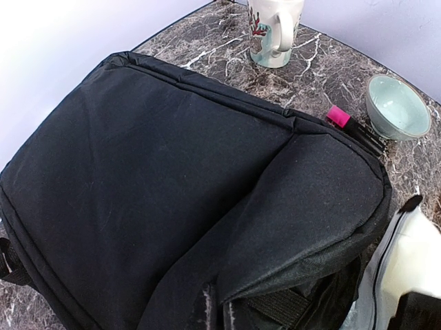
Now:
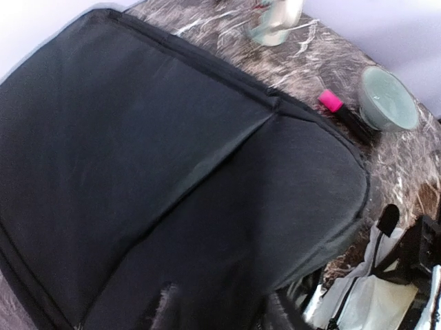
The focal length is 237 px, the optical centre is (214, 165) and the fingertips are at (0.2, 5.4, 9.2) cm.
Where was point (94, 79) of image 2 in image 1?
[119, 124]
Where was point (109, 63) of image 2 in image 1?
[133, 106]
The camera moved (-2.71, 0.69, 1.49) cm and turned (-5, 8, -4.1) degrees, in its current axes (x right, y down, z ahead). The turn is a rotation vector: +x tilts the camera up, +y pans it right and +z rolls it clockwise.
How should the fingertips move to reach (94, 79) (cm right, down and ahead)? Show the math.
Same point in image 1: (119, 124)
Lens distortion: too large to triangulate
Depth ≈ 22.6 cm
Right of the camera ≈ -13.3 cm
Down from the camera ≈ -9.5 cm
From the fingertips = (right, down, depth) − fingertips = (-13.3, -9.5, 22.6) − (0.2, 5.4, 9.2) = (-13.5, -14.9, 13.4) cm
Is that point where the fingertips would close? no
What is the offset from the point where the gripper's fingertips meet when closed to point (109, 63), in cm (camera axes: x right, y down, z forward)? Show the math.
Same point in image 1: (133, 106)
Lens distortion: too large to triangulate
Depth ≈ 23.3 cm
Right of the camera ≈ -11.8 cm
Down from the camera ≈ -11.6 cm
From the fingertips = (right, down, depth) − fingertips = (-11.8, -11.6, 23.3) − (0.2, 5.4, 9.2) = (-12.0, -17.0, 14.1) cm
Is that point where the fingertips would close? no
